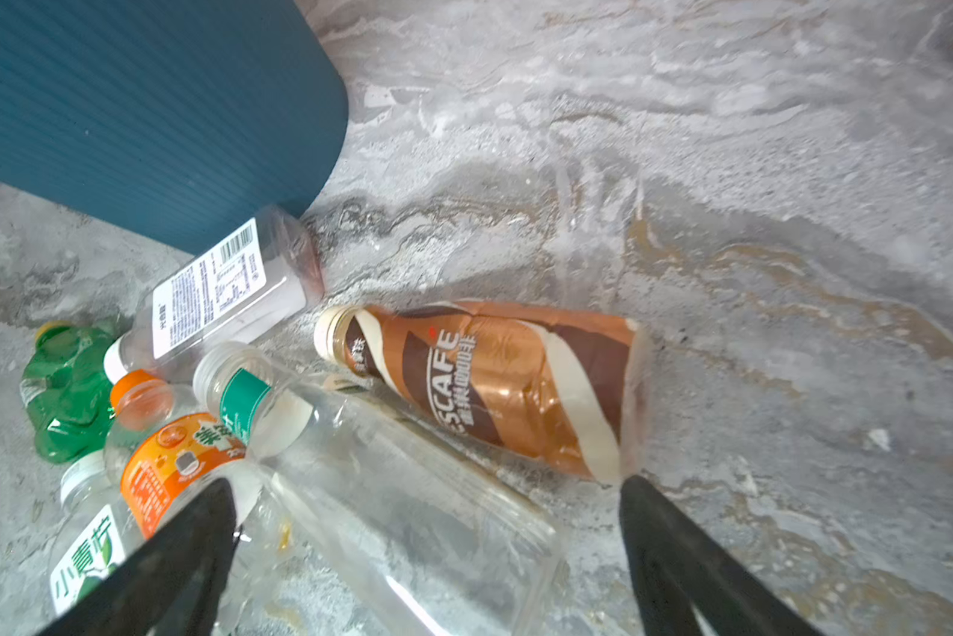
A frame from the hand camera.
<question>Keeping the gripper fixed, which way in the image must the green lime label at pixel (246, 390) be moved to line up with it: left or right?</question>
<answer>right</answer>
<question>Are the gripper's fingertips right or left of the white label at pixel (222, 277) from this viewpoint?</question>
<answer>right</answer>
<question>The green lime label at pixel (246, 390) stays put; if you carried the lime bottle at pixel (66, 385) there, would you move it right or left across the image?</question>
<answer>right</answer>
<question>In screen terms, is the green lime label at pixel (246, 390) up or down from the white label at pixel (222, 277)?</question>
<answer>down</answer>
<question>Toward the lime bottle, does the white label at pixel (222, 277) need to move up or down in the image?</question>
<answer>down</answer>
